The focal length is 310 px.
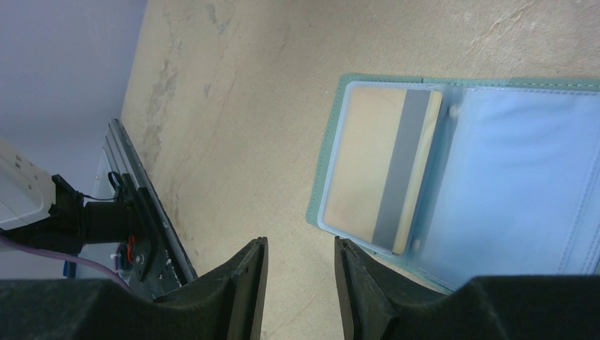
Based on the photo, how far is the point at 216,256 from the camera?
314mm

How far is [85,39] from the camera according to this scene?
55.6 cm

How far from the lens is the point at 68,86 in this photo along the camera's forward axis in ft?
1.912

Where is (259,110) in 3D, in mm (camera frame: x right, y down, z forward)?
(-42, -57, 279)

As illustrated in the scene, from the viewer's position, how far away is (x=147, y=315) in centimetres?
4.4

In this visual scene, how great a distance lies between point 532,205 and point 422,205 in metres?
0.046

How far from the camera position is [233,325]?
0.085 m

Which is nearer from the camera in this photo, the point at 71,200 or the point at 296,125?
the point at 296,125

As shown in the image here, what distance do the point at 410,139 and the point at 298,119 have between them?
0.343ft

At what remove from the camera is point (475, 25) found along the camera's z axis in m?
0.154

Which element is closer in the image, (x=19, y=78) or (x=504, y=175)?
(x=504, y=175)

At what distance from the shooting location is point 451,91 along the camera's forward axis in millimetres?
152

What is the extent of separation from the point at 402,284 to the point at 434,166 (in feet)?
0.273

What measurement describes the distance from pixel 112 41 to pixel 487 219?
687 mm

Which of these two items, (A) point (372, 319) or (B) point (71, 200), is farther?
(B) point (71, 200)

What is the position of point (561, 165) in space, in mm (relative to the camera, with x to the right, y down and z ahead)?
(99, -3, 117)

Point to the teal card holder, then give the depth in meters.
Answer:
(327, 151), 0.216 meters

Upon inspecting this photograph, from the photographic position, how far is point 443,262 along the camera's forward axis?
14.5cm
